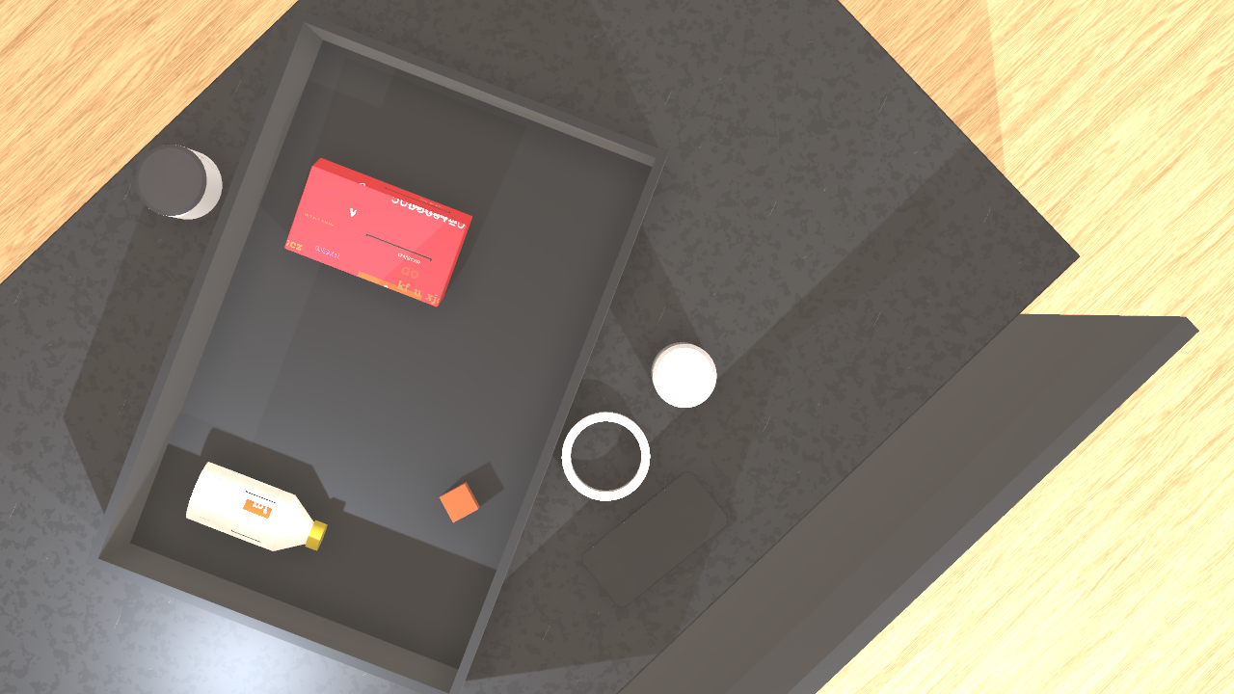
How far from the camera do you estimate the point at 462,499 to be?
105.33 inches

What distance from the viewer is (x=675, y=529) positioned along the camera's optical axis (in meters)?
2.701

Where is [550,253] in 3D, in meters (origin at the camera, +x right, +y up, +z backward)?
(-0.071, 0.100, -2.702)

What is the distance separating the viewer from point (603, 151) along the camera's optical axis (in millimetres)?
2700

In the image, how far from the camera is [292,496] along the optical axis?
8.742 ft

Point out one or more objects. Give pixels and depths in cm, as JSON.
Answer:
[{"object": "can", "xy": [178, 182], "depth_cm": 259.4}]

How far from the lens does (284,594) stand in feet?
8.883

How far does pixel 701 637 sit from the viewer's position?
339.1 cm

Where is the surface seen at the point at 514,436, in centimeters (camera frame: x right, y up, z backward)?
(-11.1, -9.6, -270.5)

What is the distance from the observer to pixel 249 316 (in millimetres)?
2703

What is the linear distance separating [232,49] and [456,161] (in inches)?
41.32

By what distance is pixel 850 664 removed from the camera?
3.663 meters

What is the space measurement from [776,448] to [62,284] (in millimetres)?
789

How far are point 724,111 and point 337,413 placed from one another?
20.77 inches

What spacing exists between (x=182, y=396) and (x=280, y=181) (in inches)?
9.95
